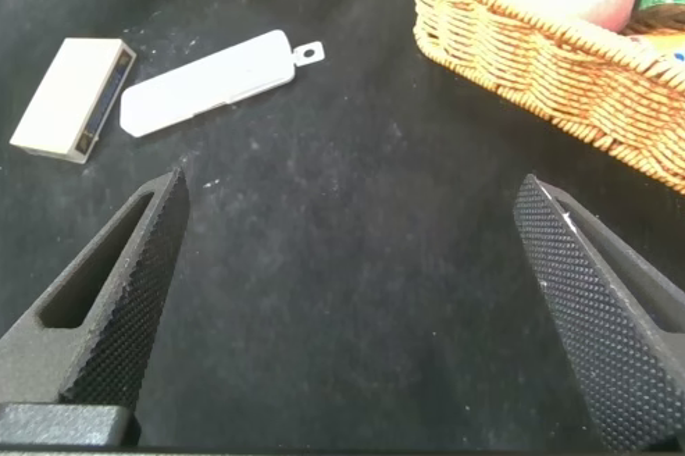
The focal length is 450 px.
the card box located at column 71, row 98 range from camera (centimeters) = 33.1
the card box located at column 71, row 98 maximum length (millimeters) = 99
